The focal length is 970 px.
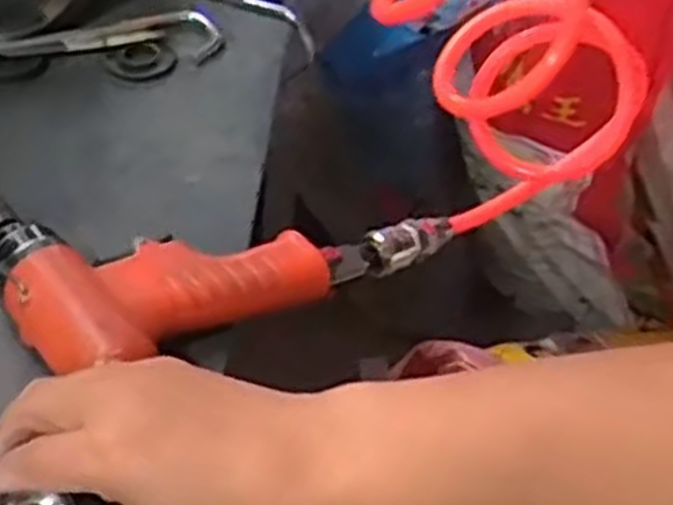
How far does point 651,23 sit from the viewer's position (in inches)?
36.01

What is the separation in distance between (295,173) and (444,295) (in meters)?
0.298

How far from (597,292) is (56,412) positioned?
0.933m

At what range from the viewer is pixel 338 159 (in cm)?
105.1

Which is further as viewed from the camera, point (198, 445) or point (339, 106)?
point (339, 106)

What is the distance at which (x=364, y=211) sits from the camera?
1.113 metres

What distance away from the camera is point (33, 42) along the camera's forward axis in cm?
62.5

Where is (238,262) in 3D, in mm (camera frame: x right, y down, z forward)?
(-47, 5, 452)

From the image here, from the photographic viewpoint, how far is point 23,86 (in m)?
0.586

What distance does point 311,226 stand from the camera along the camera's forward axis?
1208mm

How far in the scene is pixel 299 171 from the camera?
1114mm

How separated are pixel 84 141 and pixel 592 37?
0.909ft

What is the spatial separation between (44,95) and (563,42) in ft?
1.007

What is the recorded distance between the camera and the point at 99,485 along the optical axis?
1.061 ft

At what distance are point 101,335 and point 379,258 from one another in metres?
0.155

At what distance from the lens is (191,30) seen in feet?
2.114

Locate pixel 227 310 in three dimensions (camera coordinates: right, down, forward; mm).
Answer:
(-51, 26, 438)

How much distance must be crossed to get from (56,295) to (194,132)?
183 mm

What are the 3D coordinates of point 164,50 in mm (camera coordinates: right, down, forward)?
(-114, -133, 629)
